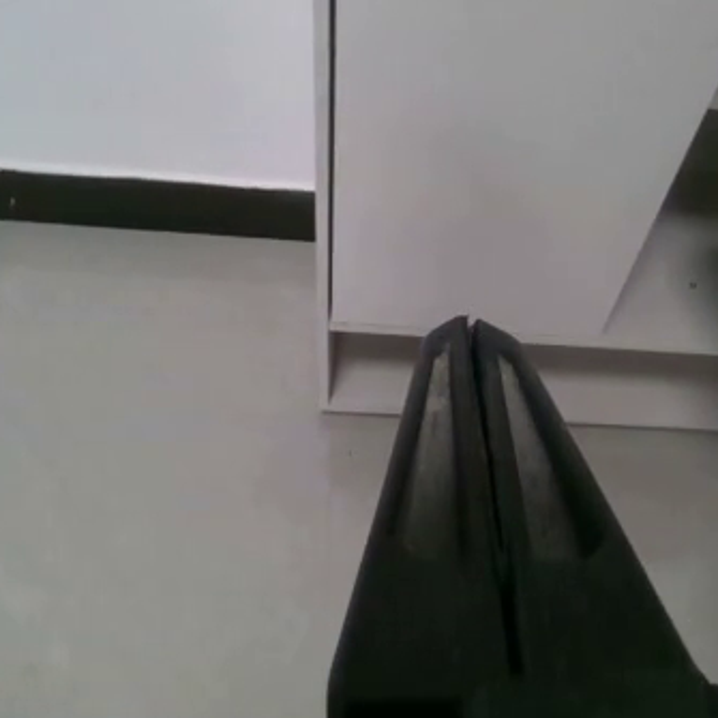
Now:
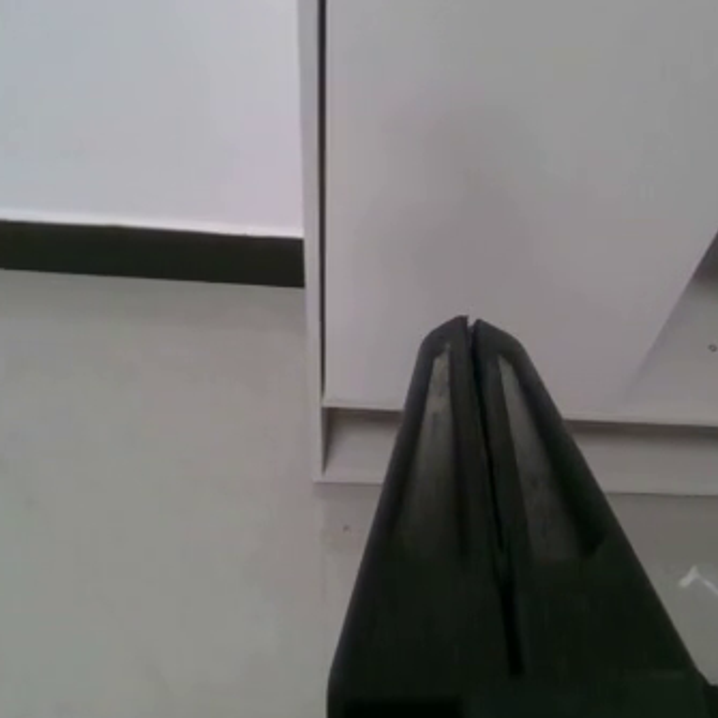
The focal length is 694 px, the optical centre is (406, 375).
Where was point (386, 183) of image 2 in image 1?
[391, 106]
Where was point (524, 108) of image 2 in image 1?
[511, 35]
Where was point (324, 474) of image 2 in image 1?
[331, 402]
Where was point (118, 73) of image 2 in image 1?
[140, 31]
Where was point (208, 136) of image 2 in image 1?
[223, 91]
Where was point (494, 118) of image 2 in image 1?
[485, 45]
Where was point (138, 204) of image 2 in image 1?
[156, 158]
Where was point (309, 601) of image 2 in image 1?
[319, 515]
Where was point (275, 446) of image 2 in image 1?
[285, 381]
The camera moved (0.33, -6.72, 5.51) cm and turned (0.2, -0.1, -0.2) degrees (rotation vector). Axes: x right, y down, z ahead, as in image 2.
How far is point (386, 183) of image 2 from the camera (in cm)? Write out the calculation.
Same point in image 1: (391, 106)
Lens distortion: small
With the camera's turn undone = (391, 106) rotated by (-0.2, 0.1, 0.2) degrees = (393, 109)
Disparity in y = 109 - 183 = -74 px
Pixels from centre = 109 - 375 = -266 px
Depth = (focal length · move down - pixels from centre · move ahead) / disparity = (694 · (-6.72) - (-266) · 5.51) / (-74) = (-4663.68 - (-1465.66)) / (-74) = -3198.02 / (-74) = 43.2 cm
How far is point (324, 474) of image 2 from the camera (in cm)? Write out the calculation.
Same point in image 1: (331, 402)
Lens distortion: small
With the camera's turn undone = (331, 402) rotated by (-0.2, 0.1, 0.2) degrees = (332, 404)
Disparity in y = 404 - 474 = -70 px
Pixels from centre = 404 - 375 = 29 px
Depth = (focal length · move down - pixels from centre · move ahead) / disparity = (694 · (-6.72) - 29 · 5.51) / (-70) = (-4663.68 - 159.79) / (-70) = -4823.47 / (-70) = 68.9 cm
